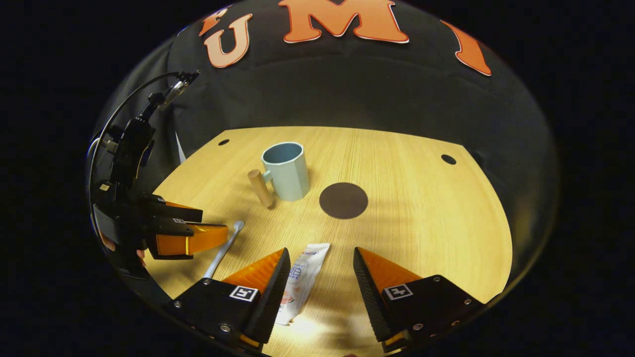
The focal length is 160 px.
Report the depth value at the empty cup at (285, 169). The camera is 10.2 in from the empty cup at (285, 169).
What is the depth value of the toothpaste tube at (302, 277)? 7.2 in.
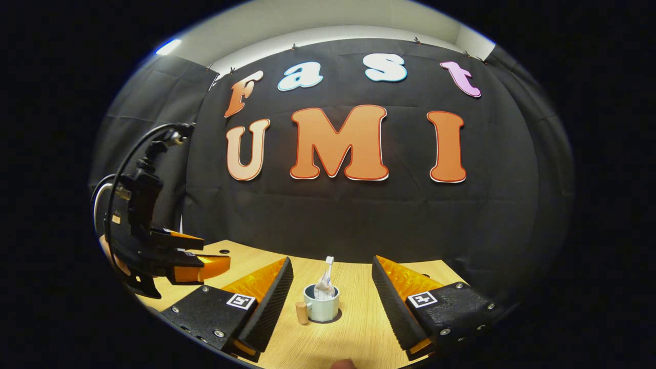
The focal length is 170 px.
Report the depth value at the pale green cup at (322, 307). The camera is 10.0 in from the pale green cup at (322, 307).
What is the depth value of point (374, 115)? 20.4 in.
